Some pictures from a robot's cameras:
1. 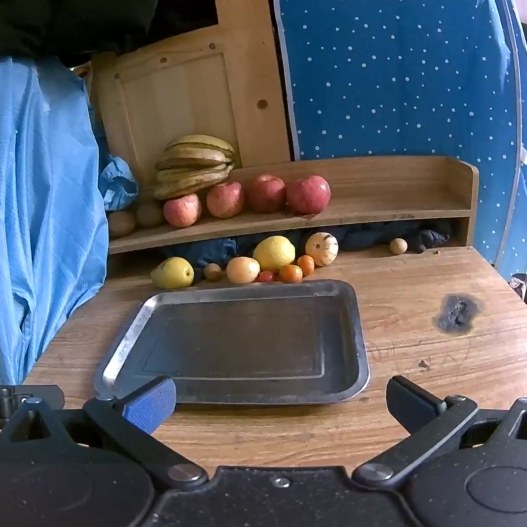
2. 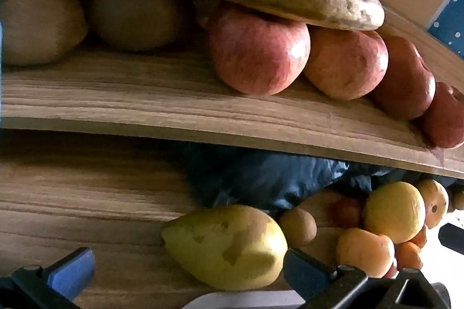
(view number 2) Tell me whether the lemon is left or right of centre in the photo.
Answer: right
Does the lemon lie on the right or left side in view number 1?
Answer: left
